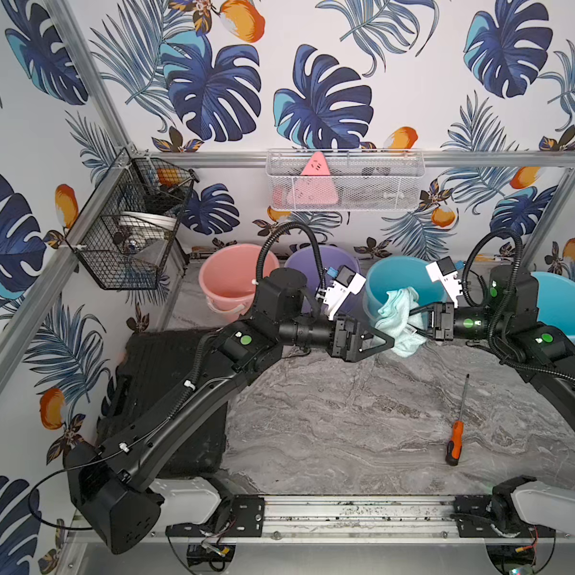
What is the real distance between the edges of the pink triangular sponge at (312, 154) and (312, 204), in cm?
12.4
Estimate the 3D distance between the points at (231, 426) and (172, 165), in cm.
69.7
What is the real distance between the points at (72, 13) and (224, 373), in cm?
81.7
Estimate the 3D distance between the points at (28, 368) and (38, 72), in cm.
55.4
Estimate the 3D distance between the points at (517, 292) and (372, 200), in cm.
49.5
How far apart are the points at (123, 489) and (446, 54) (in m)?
0.960
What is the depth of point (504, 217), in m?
1.130
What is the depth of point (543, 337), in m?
0.525
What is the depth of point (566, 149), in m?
0.950
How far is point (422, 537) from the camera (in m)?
0.751
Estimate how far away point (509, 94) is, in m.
0.839
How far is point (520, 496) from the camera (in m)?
0.632
